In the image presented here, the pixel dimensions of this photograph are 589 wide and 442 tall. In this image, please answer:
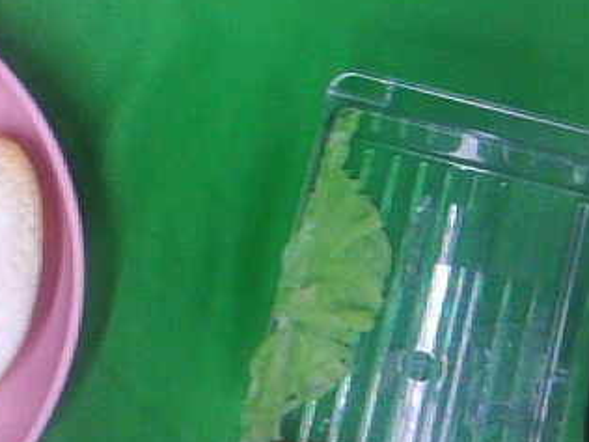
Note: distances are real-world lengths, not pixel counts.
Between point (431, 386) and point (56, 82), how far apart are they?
0.596 feet

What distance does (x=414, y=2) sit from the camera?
0.361m

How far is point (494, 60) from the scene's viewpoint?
0.366 m

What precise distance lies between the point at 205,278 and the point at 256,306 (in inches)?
0.86

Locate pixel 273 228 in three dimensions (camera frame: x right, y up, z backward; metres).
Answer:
(-0.008, -0.003, -0.354)

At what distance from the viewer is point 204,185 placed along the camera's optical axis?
1.147 ft

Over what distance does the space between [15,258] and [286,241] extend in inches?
3.93

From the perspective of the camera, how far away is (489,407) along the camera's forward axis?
36.7 centimetres

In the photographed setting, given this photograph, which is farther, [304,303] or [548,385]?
[548,385]

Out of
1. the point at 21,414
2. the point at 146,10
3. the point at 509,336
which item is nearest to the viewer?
the point at 21,414

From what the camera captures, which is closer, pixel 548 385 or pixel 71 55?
pixel 71 55

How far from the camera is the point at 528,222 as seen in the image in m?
0.368

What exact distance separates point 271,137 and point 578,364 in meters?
0.147

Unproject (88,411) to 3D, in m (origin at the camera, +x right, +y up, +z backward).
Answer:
(-0.075, -0.069, -0.344)

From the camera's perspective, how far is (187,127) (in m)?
0.348

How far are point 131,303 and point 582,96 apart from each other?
19.3cm

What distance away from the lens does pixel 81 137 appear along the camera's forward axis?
0.341 m

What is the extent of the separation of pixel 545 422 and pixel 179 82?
19.0cm

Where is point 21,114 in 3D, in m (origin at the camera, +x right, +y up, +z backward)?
(-0.093, 0.036, -0.312)

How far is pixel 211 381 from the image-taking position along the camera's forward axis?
1.153 feet

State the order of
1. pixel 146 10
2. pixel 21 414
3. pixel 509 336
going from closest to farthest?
1. pixel 21 414
2. pixel 146 10
3. pixel 509 336

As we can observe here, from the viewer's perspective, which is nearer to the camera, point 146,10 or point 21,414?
point 21,414

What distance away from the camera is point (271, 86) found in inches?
13.89
